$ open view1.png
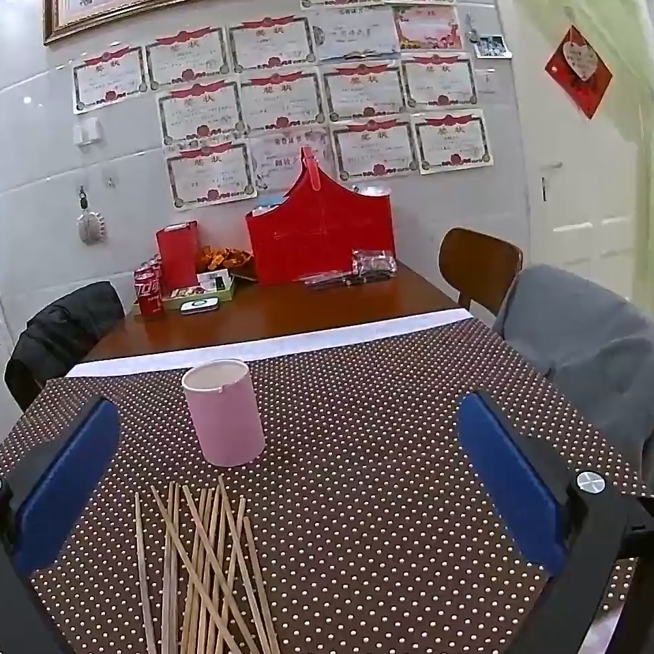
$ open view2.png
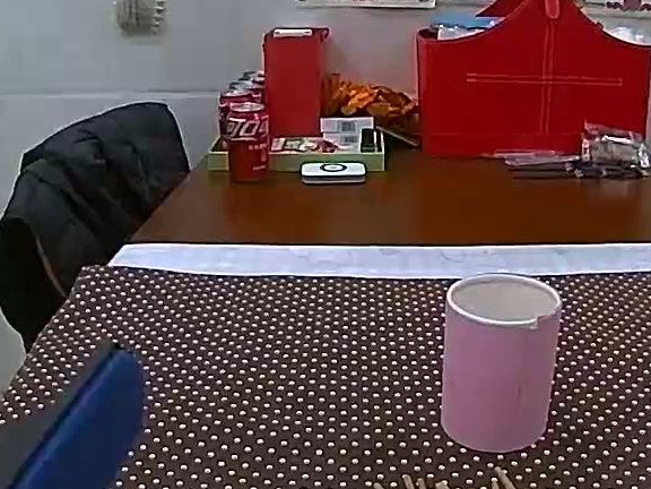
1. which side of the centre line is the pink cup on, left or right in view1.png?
left
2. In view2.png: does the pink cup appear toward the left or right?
right
